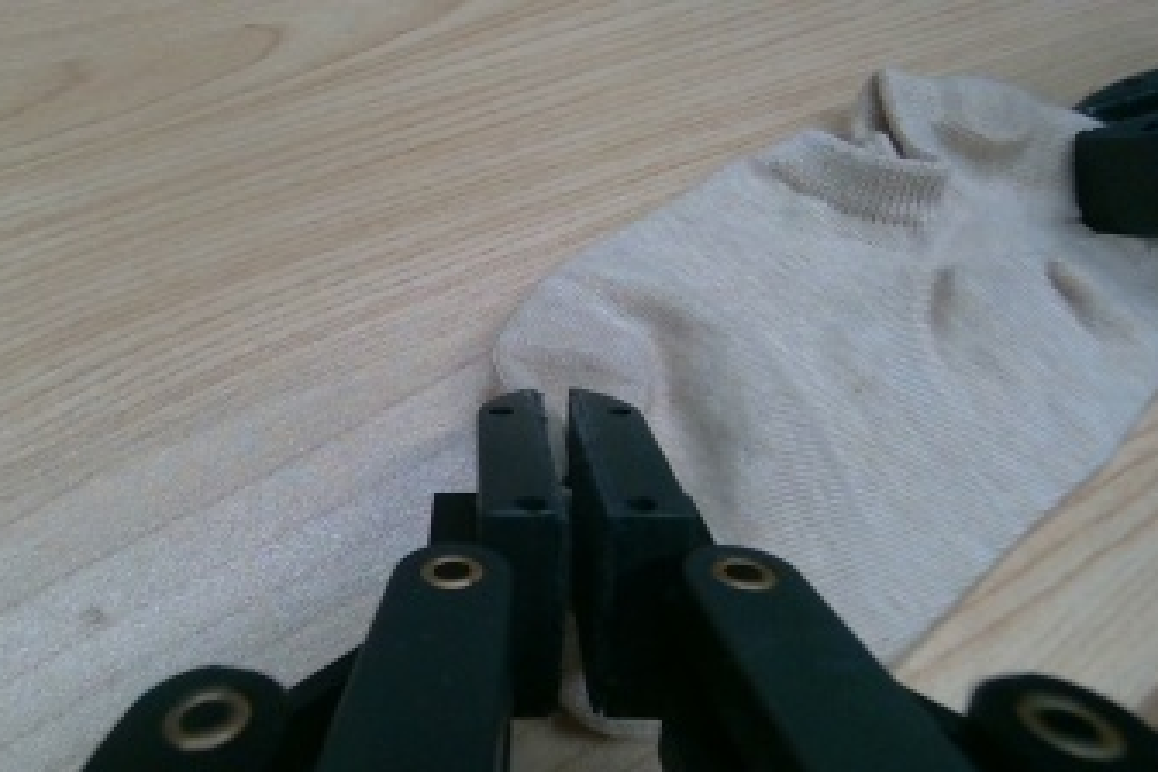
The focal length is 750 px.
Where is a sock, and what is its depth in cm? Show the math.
Position in the image: (887, 346)
Opposite edges: (720, 172), (1044, 511)
Span in pixels = √((1044 - 720)² + (511 - 172)²) = 469 px
Physical span ≈ 8.5 cm
Distance from the camera = focal length × physical span / span in pixels = 750 × 8.5 / 469 = 13.6 cm
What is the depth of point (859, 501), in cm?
10.2
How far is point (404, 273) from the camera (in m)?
0.135
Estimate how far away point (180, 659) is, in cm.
9.6
